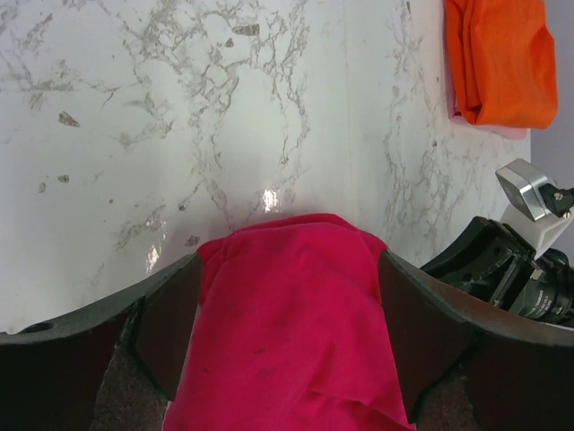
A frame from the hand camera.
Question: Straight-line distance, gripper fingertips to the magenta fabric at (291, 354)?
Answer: 3.5 inches.

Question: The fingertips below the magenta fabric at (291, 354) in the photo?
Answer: No.

